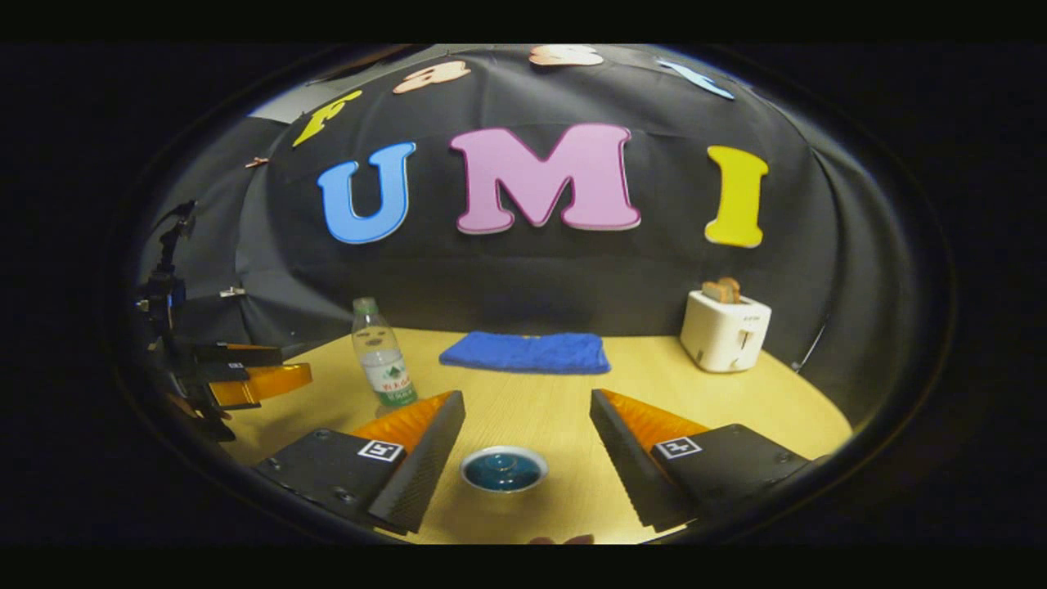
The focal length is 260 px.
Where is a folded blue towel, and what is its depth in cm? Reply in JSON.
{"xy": [523, 352], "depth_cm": 56.6}
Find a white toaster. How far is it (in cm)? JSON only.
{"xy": [724, 331], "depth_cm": 37.6}
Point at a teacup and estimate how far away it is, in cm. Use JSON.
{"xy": [503, 470], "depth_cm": 21.8}
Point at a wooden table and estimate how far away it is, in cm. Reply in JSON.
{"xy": [654, 384], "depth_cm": 42.0}
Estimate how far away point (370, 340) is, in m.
0.292
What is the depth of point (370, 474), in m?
0.053
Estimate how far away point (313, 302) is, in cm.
68.2
